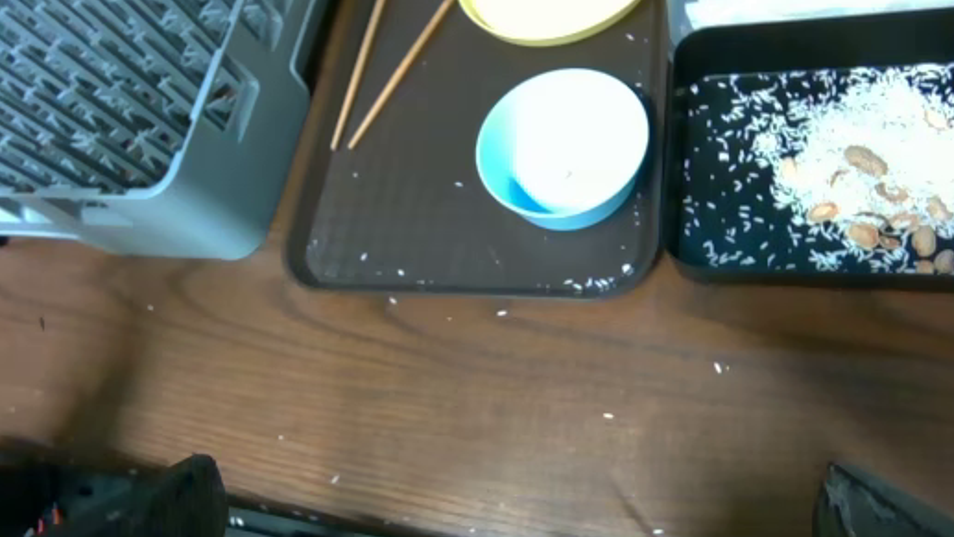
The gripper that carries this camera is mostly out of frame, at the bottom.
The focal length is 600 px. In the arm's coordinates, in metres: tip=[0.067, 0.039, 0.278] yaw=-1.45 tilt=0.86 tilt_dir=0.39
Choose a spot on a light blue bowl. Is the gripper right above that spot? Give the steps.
Light blue bowl: pixel (563, 130)
Spot straight below the gripper: (654, 533)
Gap right in the image ≈ -0.044 m
Gap up in the image ≈ 0.280 m
Image right, in the arm's axes = (cos(yaw), sin(yaw)) = (cos(-1.45), sin(-1.45)) = (0.121, -0.993)
Image up, in the arm's axes = (-sin(yaw), cos(yaw)) = (0.993, 0.121)
Move = gap right × image right + gap up × image up = -0.044 × (0.121, -0.993) + 0.280 × (0.993, 0.121) = (0.273, 0.078) m
Target = tip + move = (0.067, 0.039) + (0.273, 0.078) = (0.340, 0.117) m
Distance to move = √(0.273² + 0.078²) = 0.284 m
Lined up (within 0.02 m)? 0.284 ≥ 0.02, so no
